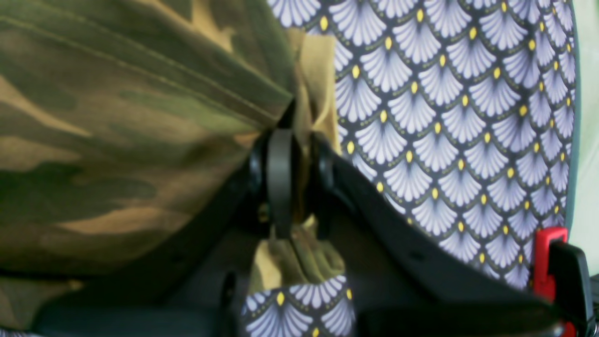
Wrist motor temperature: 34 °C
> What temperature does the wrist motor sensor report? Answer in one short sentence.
The wrist motor is at 34 °C.
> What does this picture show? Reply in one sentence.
A dark gripper is seen close up over a crumpled camouflage cloth, which lies on a surface with a repeating fan-shaped pattern, with a red and black object at the right edge.
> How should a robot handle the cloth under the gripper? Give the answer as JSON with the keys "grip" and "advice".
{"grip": "pinch a fold", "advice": "lift slowly so the soft material does not snag or slip"}
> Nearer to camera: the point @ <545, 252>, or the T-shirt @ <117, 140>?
T-shirt
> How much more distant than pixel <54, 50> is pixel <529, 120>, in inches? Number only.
3.3
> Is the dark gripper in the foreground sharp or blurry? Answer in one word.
Blurry
